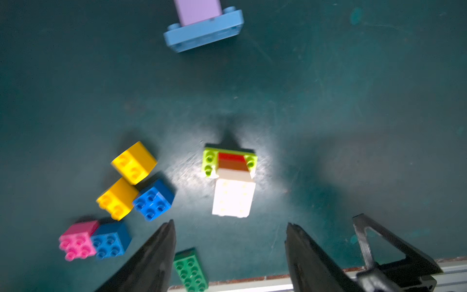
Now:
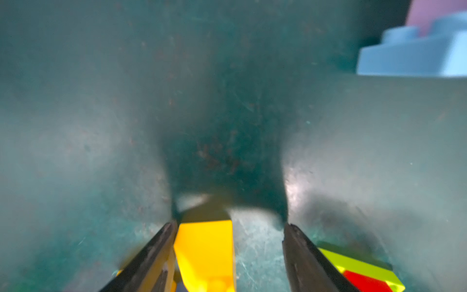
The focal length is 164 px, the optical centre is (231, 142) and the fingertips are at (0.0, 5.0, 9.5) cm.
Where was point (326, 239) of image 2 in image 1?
[211, 142]
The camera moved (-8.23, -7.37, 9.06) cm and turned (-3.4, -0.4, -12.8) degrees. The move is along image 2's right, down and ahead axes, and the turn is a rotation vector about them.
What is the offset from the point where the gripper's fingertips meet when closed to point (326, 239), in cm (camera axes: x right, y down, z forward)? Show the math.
Same point in image 1: (211, 142)
Lens distortion: small
With the camera's turn undone = (211, 142) rotated by (3.4, 0.4, 12.8) degrees = (214, 128)
Disparity in x = 214 − 326 = -112 px
Pixels from centre = 214 − 231 = -17 px
Depth = (focal length × move right − pixels from centre × move ahead) / disparity = (164 × (-8.23) − (-17) × 9.06) / (-112) = (-1349.72 − (-154.02)) / (-112) = -1195.7 / (-112) = 10.7 cm
Right of the camera ≈ 6.3 cm
Down from the camera ≈ 6.0 cm
Offset = (right, down, depth) − fingertips = (6.3, 6.0, 10.7) − (0.0, 5.0, 9.5) = (6.3, 1.0, 1.2) cm
Would closing now pinch that exact spot? no
